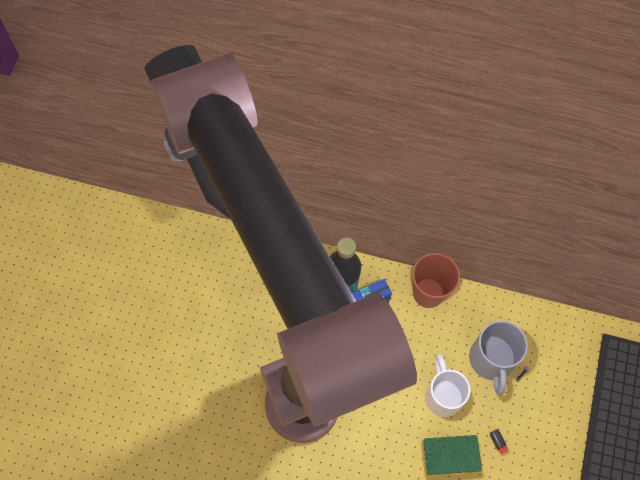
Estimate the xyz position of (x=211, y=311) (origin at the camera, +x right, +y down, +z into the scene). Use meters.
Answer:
(-0.198, 0.131, 1.650)

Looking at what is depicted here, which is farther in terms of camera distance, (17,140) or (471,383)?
(17,140)

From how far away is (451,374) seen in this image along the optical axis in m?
1.562

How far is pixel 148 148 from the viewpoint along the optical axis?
2.658 meters

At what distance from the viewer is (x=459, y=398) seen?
159.9cm

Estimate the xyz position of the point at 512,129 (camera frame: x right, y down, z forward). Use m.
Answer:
(0.578, -0.332, 2.712)

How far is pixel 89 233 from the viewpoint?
170.0 cm

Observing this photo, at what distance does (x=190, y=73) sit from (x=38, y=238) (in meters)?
0.700

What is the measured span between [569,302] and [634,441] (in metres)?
0.978

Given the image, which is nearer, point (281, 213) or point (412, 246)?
point (281, 213)

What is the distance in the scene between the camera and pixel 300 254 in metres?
0.942

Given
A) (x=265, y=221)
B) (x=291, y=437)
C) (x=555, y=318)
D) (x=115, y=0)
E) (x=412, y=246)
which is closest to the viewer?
(x=265, y=221)

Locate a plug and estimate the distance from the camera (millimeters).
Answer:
(498, 441), 1560 millimeters

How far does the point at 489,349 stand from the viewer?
1.633 metres

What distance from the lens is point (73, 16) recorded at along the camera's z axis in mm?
2820

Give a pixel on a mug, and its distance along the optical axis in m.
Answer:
[446,390], 1.603 m

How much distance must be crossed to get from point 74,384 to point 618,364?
38.12 inches

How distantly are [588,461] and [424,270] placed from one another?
0.434 metres

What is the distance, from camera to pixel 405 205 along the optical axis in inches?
102.81
